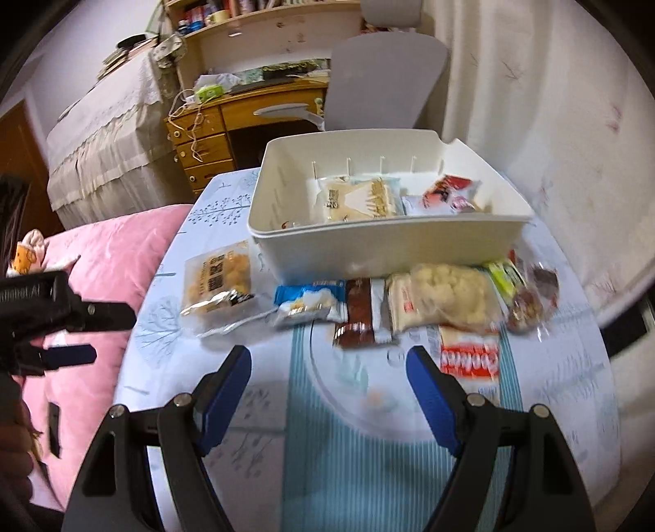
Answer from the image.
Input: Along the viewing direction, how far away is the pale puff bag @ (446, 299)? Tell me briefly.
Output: Roughly 19.9 cm.
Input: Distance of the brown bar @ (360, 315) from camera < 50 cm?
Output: yes
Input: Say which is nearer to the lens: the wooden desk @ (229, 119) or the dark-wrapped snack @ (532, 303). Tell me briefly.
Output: That would be the dark-wrapped snack.
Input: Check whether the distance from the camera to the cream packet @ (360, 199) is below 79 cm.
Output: yes
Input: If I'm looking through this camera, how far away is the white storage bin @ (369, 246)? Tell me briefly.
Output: Its depth is about 21.7 cm.
